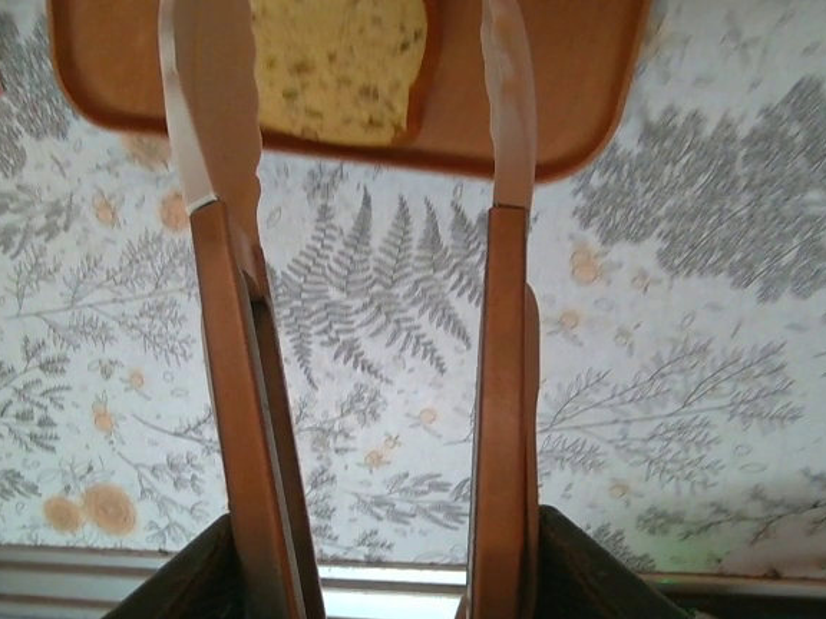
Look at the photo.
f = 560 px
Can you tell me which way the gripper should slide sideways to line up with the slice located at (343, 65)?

Left.

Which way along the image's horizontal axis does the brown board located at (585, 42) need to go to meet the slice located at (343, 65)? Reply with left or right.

Left.

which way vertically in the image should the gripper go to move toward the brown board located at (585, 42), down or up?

Up.

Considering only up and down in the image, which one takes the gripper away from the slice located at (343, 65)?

Down.

